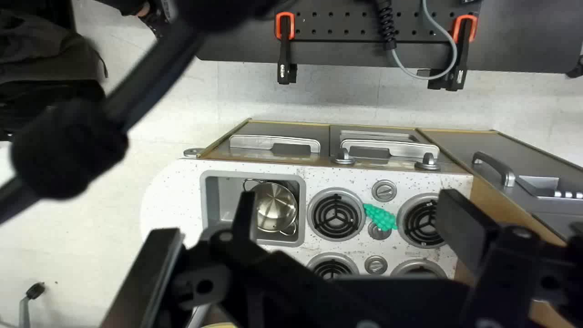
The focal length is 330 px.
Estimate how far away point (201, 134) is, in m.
1.346
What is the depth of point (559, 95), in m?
1.155
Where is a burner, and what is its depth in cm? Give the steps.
Pixel: (334, 219)
Edges: (309, 215), (361, 215)
Span in the image = 361 - 309 = 52 px
Actual span ≈ 12.1 cm
Distance from the camera = focal length · actual span / span in the image = 330 · 12.1 / 52 = 76.8 cm
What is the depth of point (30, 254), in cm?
160.4
